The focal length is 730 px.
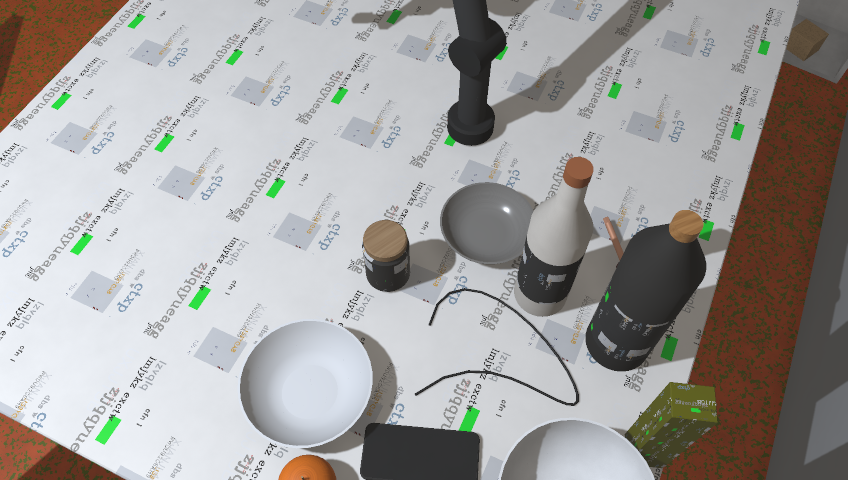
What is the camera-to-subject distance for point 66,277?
1.051 m

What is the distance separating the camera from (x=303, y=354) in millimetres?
982

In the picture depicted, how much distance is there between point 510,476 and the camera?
87.5 centimetres

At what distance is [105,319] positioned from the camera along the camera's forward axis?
1017 mm

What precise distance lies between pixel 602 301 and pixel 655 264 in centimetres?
15.2

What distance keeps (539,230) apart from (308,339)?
347 millimetres

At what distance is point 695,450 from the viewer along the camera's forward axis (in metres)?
1.562

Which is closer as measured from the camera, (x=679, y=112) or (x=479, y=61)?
(x=479, y=61)

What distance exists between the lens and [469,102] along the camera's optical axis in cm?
110.5

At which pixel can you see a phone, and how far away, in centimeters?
(418, 453), 91.5 centimeters

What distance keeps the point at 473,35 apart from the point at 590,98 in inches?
12.48

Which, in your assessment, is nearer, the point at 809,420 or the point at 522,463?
the point at 522,463

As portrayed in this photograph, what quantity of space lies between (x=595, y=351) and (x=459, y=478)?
0.812 feet

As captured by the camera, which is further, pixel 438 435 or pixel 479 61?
pixel 479 61

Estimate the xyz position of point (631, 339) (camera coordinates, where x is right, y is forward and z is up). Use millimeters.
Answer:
(254, 888, -122)

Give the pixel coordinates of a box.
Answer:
[673, 422]

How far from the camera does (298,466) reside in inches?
33.62

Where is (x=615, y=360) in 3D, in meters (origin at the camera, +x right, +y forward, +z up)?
(0.251, 0.952, -0.158)

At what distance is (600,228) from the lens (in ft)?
3.590
